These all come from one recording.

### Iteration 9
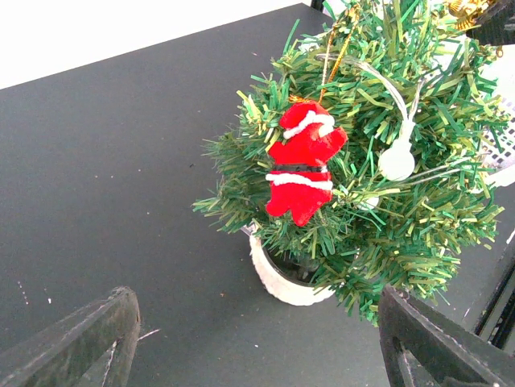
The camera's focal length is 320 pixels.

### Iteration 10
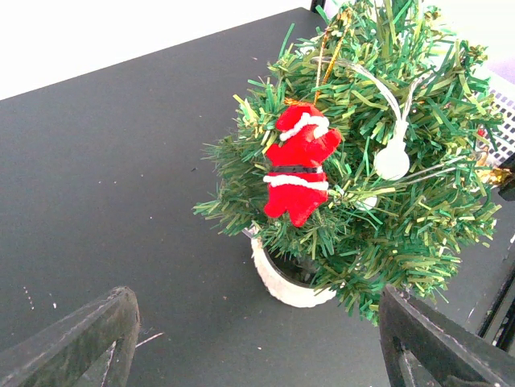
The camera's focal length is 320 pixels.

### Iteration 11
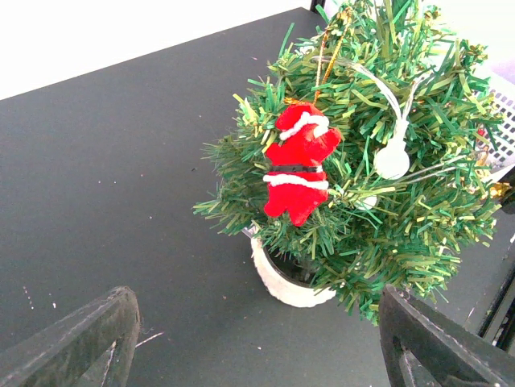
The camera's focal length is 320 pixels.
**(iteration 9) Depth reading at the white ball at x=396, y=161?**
13.9 centimeters

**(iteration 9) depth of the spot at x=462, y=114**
15.6 centimeters

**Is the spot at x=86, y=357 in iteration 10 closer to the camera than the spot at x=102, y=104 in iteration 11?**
yes

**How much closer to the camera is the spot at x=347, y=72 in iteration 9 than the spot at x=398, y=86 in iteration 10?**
3.8 centimeters

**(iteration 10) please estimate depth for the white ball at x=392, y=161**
14.0 centimeters

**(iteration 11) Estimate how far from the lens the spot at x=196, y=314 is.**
32.9 centimeters

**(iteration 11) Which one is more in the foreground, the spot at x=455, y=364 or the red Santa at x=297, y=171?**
the spot at x=455, y=364

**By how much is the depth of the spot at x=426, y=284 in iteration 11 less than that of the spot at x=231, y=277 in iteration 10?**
20.0 centimeters

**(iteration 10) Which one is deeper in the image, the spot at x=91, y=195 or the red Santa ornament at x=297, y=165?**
the spot at x=91, y=195

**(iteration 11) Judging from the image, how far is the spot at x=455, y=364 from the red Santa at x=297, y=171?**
10.0 centimeters

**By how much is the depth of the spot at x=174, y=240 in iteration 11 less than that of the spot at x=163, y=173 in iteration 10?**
6.5 centimeters

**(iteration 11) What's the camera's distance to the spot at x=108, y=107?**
52.3 centimeters

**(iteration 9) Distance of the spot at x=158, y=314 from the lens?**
32.2 centimeters

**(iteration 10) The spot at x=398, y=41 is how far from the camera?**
16.6 centimeters

